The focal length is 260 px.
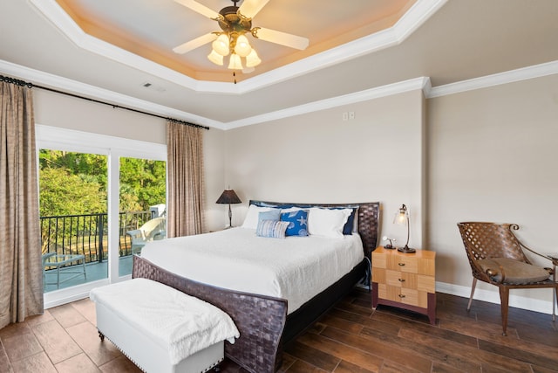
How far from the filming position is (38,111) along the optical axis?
2889 mm

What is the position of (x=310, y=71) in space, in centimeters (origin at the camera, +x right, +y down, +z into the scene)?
(36, -129, 290)

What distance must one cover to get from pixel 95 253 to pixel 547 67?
589 cm

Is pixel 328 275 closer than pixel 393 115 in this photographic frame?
Yes

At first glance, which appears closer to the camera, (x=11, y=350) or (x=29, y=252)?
(x=11, y=350)

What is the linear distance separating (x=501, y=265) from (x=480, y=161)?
1235 mm

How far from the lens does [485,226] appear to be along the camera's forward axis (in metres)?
3.01

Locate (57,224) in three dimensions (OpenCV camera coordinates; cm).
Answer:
(-275, 47, 321)

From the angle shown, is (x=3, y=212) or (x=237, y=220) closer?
(x=3, y=212)

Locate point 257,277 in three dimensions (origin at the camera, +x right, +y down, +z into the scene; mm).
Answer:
(-159, 675, 1928)

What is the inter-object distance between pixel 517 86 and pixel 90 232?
18.2 ft

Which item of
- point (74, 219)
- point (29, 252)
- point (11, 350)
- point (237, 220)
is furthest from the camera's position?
point (237, 220)

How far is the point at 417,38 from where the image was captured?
90.4 inches

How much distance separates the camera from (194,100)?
375 centimetres

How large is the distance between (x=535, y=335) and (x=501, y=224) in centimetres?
115

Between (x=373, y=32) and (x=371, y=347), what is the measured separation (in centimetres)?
279

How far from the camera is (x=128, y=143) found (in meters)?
3.67

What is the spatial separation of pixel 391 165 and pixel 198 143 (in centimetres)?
310

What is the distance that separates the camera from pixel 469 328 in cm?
247

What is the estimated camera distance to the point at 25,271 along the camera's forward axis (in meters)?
2.73

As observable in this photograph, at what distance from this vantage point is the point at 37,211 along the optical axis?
2.80m

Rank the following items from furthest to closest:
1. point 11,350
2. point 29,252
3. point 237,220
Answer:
point 237,220 > point 29,252 > point 11,350

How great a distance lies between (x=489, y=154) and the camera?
10.1ft
